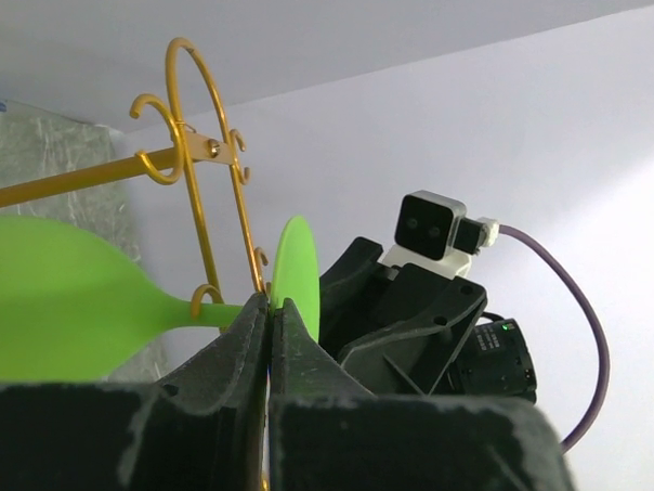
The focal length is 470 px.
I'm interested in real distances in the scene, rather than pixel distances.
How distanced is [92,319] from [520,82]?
73.0 cm

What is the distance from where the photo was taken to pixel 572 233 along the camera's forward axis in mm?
757

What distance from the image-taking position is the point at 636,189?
74.0cm

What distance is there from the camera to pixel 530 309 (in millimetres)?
784

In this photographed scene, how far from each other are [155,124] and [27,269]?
2.227ft

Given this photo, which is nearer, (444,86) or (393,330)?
(393,330)

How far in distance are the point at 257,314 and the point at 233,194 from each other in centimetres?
69.2

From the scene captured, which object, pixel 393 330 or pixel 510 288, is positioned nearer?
pixel 393 330

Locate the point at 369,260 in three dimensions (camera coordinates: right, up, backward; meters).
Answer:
(0.028, -0.010, -0.322)

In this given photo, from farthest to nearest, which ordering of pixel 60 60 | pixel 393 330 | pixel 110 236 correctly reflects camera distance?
pixel 110 236 → pixel 60 60 → pixel 393 330

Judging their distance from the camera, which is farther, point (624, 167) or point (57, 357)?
point (624, 167)

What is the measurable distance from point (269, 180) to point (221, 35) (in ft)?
1.059

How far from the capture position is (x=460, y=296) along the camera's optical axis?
11.50 inches

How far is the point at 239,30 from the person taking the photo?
1.562ft

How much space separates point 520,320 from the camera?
2.585 ft

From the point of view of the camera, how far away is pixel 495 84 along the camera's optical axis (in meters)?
0.730

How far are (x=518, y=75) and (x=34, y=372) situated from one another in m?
0.752

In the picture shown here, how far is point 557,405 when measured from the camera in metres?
0.807

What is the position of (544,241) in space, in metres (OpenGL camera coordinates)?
(0.341, 0.007, -0.762)

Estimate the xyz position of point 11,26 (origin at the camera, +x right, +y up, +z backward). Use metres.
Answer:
(-0.257, 0.179, -0.361)

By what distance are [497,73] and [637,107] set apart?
8.22 inches

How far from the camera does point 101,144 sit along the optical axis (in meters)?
0.714

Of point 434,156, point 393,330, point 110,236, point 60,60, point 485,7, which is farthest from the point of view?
point 434,156
